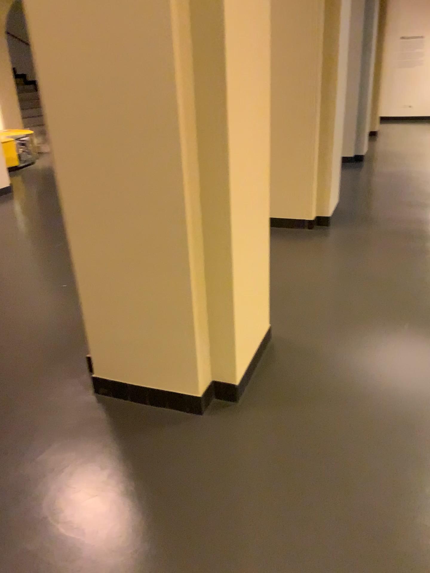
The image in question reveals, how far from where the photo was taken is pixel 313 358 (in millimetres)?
2424

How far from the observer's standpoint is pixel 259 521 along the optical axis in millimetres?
1566

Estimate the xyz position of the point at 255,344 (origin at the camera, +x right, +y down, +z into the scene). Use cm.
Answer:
(20, 31, 227)

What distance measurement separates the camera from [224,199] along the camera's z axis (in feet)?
5.77

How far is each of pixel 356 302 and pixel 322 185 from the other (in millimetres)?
1621

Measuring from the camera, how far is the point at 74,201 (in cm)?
189

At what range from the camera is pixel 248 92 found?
181 cm

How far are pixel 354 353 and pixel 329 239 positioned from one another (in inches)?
71.6

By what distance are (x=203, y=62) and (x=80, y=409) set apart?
5.05ft

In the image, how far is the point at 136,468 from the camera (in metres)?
1.80

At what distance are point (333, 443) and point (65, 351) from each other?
1.51 meters

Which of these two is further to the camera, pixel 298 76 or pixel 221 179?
pixel 298 76

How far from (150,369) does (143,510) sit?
612 mm

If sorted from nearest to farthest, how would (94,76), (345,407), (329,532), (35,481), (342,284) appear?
(329,532) < (94,76) < (35,481) < (345,407) < (342,284)

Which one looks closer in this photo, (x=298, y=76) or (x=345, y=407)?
(x=345, y=407)

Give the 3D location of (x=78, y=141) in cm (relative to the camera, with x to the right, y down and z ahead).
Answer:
(-51, -53, 178)

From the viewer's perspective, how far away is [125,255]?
1.90 meters

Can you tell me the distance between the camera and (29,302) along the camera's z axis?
10.6ft

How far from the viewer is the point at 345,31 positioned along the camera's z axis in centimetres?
380

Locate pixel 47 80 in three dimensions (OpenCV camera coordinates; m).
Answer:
(-0.63, -0.75, 1.78)

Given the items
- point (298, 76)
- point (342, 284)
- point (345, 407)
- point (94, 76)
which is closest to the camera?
point (94, 76)

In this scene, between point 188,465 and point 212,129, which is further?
point 188,465

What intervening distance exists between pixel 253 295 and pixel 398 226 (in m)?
2.69
